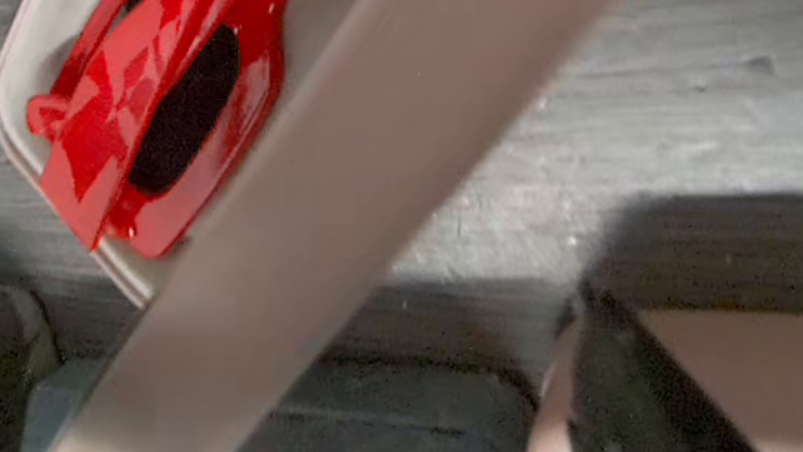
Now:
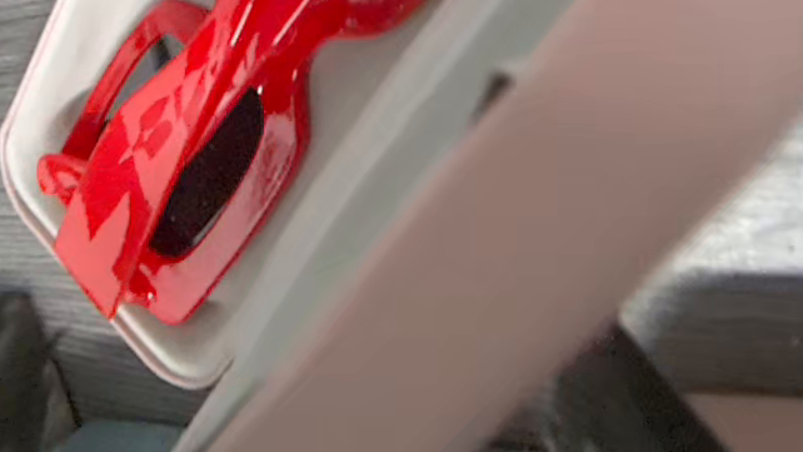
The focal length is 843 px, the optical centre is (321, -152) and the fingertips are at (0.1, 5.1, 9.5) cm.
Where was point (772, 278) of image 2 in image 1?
[708, 199]
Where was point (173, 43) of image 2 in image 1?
out of view
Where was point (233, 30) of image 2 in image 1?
out of view
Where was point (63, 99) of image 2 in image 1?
[50, 44]
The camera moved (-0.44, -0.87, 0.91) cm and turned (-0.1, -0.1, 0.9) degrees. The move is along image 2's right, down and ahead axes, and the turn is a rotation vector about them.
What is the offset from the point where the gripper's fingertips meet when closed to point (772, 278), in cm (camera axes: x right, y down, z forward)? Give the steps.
Same point in image 1: (708, 199)
Lens distortion: small
Corrected for the turn = (708, 199) rotated by (0.1, 0.1, -0.9) degrees = (715, 191)
Disparity in y = 191 − 278 = -87 px
Pixels from centre = 191 − (-152) = 343 px
Depth = (focal length × move down − pixels from centre × move ahead) ÷ disparity = (843 × (-0.87) − 343 × 0.91) ÷ (-87) = (-733.41 − 312.13) ÷ (-87) = -1045.54 ÷ (-87) = 12.0 cm
Right of the camera ≈ 6.4 cm
Down from the camera ≈ 5.7 cm
From the fingertips = (right, down, depth) − fingertips = (6.4, 5.7, 12.0) − (0.1, 5.1, 9.5) = (6.3, 0.6, 2.5) cm
Between the fingers? no
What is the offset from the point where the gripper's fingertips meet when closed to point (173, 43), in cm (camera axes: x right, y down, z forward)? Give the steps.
Same point in image 1: out of view, so can't triangulate
Estimated depth ≈ 15.9 cm
Right of the camera ≈ -2.8 cm
Down from the camera ≈ 3.4 cm
From the fingertips = (right, down, depth) − fingertips = (-2.8, 3.4, 15.9) − (0.1, 5.1, 9.5) = (-2.9, -1.7, 6.4) cm
Between the fingers? no
